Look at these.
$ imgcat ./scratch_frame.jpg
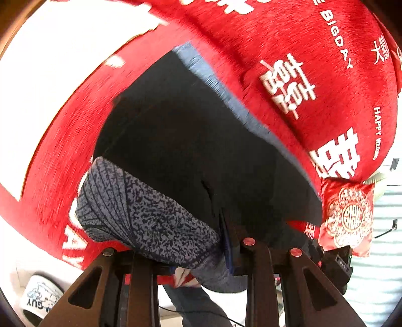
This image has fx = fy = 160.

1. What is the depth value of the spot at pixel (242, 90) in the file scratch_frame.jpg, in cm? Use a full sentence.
The camera is 33.4 centimetres from the spot at pixel (242, 90) in the file scratch_frame.jpg.
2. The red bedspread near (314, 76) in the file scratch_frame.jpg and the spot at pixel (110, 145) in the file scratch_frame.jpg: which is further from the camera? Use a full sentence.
The red bedspread near (314, 76) in the file scratch_frame.jpg is more distant.
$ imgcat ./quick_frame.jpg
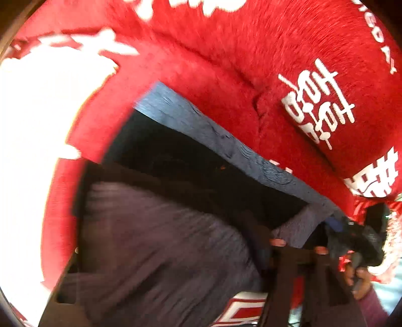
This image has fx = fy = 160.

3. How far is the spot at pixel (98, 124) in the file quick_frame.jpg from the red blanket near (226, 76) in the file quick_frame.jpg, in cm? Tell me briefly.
Roughly 20.7 centimetres.
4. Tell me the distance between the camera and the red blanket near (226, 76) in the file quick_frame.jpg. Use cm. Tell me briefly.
Around 22.2 centimetres.
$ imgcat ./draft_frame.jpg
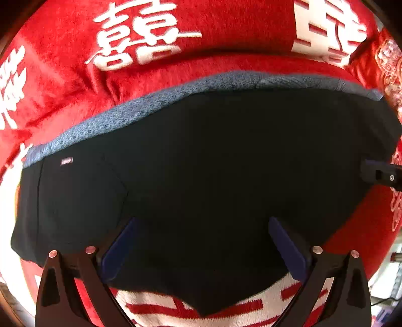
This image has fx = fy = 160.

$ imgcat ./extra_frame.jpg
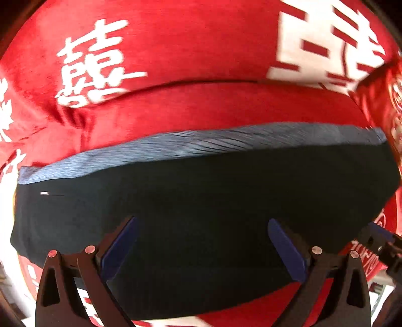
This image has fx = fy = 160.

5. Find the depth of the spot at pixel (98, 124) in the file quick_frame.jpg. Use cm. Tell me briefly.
I'd say 14.6 centimetres.
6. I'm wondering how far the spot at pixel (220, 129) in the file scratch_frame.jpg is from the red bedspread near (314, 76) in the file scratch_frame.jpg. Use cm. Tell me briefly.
approx 32.2 centimetres
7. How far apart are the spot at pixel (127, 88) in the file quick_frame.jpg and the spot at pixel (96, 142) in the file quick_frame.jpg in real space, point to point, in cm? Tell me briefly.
Looks like 8.0 centimetres.
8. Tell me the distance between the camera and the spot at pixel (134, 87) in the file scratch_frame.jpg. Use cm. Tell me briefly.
Somewhere near 15.7 centimetres.
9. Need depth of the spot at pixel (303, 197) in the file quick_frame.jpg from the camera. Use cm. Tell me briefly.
Estimated at 24.9 centimetres.
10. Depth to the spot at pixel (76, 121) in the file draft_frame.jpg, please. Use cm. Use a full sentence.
The camera is 17.2 centimetres from the spot at pixel (76, 121) in the file draft_frame.jpg.
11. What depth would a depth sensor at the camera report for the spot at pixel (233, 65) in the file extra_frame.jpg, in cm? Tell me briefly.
Approximately 16.3 centimetres.
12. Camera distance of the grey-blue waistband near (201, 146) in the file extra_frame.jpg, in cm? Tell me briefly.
15.7 centimetres.
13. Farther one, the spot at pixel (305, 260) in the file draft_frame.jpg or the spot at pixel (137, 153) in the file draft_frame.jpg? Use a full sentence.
I think the spot at pixel (137, 153) in the file draft_frame.jpg.
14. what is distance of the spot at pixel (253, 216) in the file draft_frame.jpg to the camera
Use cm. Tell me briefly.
It's roughly 10.6 centimetres from the lens.
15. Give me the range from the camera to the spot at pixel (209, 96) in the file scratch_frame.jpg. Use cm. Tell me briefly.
Looks like 21.5 centimetres.
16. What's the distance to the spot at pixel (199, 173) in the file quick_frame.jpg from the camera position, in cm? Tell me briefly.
Around 18.8 centimetres.
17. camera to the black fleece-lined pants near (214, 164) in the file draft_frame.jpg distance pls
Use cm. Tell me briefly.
11.8 centimetres from the camera.
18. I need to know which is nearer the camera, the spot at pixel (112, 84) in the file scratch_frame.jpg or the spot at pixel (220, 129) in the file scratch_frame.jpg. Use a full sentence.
That would be the spot at pixel (112, 84) in the file scratch_frame.jpg.
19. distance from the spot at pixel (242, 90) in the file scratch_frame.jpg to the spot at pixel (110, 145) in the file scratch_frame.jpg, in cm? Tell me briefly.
Straight line: 32.8 centimetres.
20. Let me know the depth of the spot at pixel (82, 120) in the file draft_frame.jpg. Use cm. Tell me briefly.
Looks like 17.4 centimetres.
